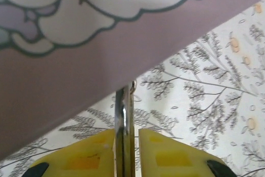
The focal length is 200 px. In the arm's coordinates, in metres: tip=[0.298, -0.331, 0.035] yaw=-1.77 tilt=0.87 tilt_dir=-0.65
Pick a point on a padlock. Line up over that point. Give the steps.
Padlock: pixel (123, 114)
Spot straight below the gripper: (113, 137)
Gap right in the image ≈ -0.012 m (as if seen from straight overhead; perspective puts the point's pixel right of the landing spot)
Gap up in the image ≈ 0.010 m
Image right, in the arm's axes = (cos(yaw), sin(yaw)) = (cos(-1.77), sin(-1.77)) = (-0.198, -0.980)
Image up, in the arm's axes = (-sin(yaw), cos(yaw)) = (0.980, -0.198)
Move = gap right * image right + gap up * image up = -0.012 * (-0.198, -0.980) + 0.010 * (0.980, -0.198) = (0.012, 0.010) m
Goal = tip + move = (0.298, -0.331) + (0.012, 0.010) = (0.310, -0.321) m
Length of the move = sqrt(0.012^2 + 0.010^2) = 0.016 m
Already lined up (within 0.02 m)? 0.016 < 0.02, so yes
